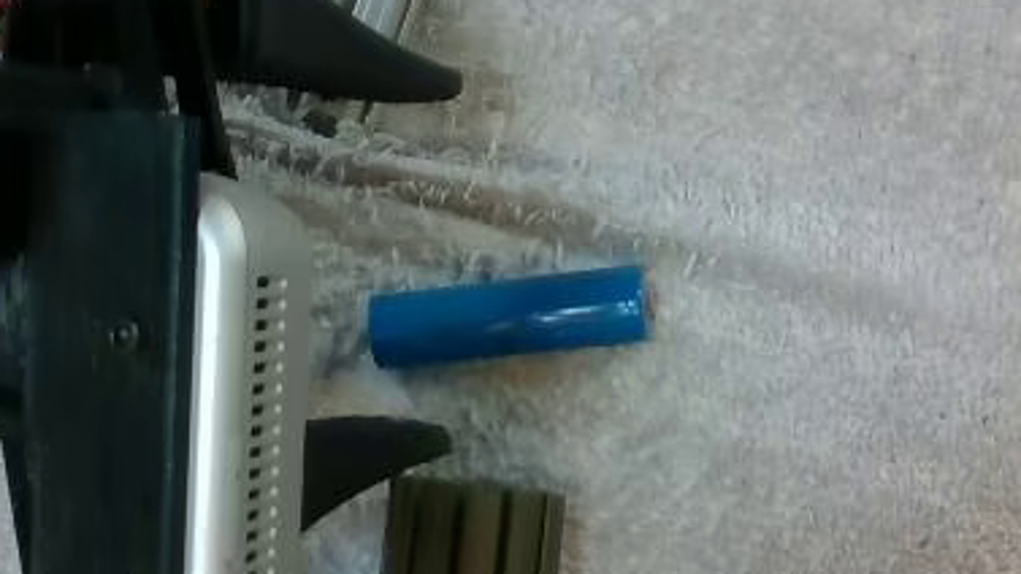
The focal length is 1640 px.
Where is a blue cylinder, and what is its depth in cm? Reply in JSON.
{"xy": [561, 312], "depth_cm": 37.6}
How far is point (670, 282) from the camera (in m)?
0.39
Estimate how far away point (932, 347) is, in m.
0.37
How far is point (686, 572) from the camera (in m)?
0.38
